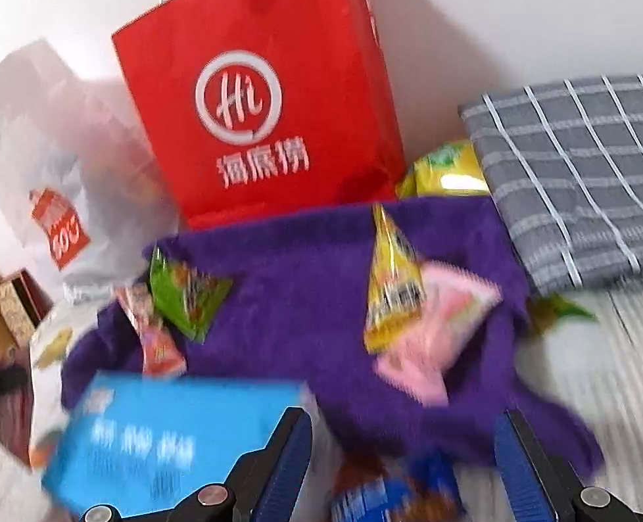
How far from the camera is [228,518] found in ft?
0.23

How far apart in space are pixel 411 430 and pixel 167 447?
110mm

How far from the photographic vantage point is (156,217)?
432 millimetres

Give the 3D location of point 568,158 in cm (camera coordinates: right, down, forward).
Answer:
(20.0, -9.3, 28.7)

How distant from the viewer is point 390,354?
226 millimetres

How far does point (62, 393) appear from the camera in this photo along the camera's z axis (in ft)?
0.97

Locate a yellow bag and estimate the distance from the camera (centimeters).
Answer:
(448, 169), 33.8 centimeters

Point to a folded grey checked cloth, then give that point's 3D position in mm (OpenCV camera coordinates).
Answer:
[638, 175], at (254, -82, 256)

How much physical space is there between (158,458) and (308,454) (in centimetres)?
8.8

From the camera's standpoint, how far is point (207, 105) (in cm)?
34.1

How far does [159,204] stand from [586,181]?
423 millimetres

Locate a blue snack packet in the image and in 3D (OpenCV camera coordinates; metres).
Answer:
(387, 511), at (0.022, 0.097, 0.134)

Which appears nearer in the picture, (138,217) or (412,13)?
(412,13)

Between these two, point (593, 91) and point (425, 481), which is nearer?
point (425, 481)

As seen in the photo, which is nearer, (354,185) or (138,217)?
(354,185)

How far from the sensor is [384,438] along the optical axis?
0.570ft

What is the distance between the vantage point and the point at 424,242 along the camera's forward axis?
1.058ft

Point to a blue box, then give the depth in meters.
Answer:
(164,446), 0.156 meters

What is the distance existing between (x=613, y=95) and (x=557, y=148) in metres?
0.10

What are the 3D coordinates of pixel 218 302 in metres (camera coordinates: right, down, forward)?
(-0.090, 0.034, 0.345)

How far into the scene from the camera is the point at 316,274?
33.8cm
